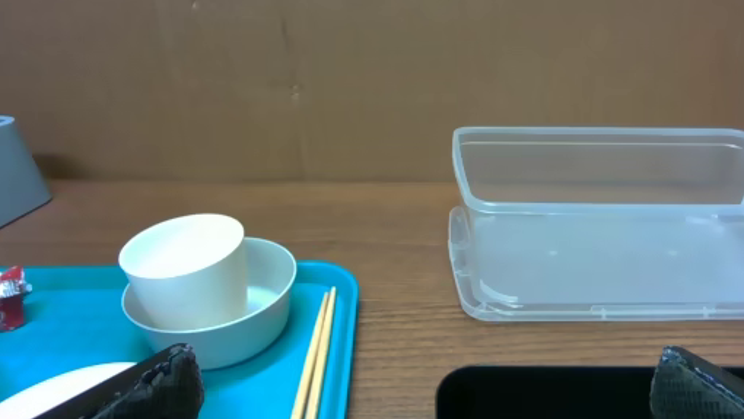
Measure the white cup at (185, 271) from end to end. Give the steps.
Real span ≈ 8.0 cm
Edge pixels: (175, 218), (197, 327)
Apparent span = √((197 - 175)² + (327 - 218)²) = 111 px
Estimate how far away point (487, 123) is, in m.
0.609
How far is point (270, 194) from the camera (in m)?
0.606
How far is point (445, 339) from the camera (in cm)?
36.7
